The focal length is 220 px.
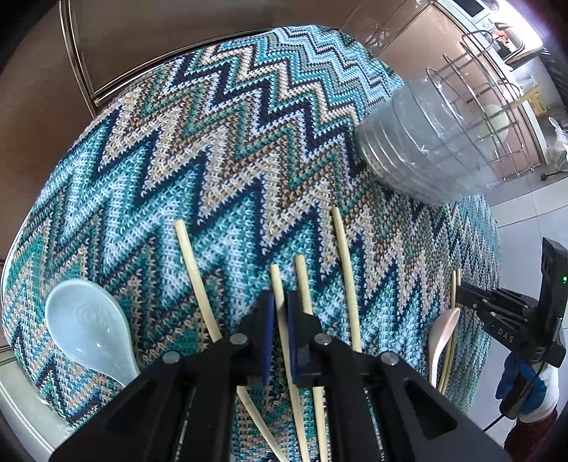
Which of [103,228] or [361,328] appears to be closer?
[103,228]

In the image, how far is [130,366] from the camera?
80 millimetres

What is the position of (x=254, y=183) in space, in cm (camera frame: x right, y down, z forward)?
(-1.6, -3.4, 13.1)

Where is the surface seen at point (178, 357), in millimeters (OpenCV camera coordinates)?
(-37, 43, 65)

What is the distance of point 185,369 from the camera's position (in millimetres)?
64

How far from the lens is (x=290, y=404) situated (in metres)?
0.109

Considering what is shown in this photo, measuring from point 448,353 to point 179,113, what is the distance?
0.348 m

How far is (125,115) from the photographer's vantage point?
4.08 inches

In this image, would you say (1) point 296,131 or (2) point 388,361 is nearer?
(2) point 388,361

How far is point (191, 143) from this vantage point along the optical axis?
4.76 inches

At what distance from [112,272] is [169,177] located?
0.064 metres

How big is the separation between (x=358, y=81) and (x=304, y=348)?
0.288 m

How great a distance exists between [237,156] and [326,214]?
7.0 cm

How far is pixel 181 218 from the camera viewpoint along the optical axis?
11.2 centimetres

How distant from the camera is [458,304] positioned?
0.612 ft

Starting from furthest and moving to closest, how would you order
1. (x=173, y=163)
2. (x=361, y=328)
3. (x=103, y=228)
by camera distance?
(x=361, y=328) → (x=173, y=163) → (x=103, y=228)

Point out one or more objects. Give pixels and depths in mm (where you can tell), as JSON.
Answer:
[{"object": "wire dish rack", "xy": [490, 100]}, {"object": "pale blue ceramic spoon", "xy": [89, 331]}, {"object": "zigzag-knit cloth", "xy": [213, 160], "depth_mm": 124}]

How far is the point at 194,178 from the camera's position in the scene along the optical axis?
118 mm
